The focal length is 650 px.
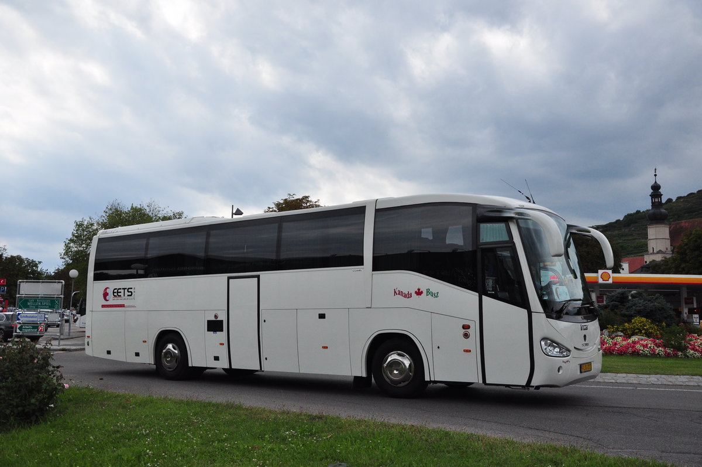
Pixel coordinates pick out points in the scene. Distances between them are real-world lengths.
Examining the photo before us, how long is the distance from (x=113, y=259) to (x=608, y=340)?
54.0 feet

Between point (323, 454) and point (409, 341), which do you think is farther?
point (409, 341)

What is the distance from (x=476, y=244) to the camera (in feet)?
35.0

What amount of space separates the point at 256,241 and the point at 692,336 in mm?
15482

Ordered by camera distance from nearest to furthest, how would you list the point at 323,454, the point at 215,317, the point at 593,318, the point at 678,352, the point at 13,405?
the point at 323,454, the point at 13,405, the point at 593,318, the point at 215,317, the point at 678,352

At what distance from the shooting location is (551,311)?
394 inches

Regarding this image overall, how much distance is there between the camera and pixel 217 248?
1429 centimetres

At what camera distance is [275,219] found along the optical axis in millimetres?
13336

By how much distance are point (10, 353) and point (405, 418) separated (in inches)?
221

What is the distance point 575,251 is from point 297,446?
7051 millimetres

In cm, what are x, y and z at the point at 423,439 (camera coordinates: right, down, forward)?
(79, 224, 713)

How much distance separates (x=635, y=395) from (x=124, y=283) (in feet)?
38.2

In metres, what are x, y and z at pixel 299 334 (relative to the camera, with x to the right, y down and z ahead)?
(-1.01, 1.98, 12.77)

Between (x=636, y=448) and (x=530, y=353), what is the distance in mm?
2792

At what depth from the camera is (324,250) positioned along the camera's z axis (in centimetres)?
1246

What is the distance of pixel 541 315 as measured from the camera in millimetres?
9961

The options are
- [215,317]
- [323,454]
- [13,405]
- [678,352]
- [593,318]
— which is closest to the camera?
[323,454]

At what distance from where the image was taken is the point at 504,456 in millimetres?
6348

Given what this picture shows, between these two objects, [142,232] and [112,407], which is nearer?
[112,407]

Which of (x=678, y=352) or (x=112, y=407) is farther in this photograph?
(x=678, y=352)

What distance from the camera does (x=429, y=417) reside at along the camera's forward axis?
9484 mm

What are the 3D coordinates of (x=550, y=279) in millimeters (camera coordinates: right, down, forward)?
(3138, 719, 10281)

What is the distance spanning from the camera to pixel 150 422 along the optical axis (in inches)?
326
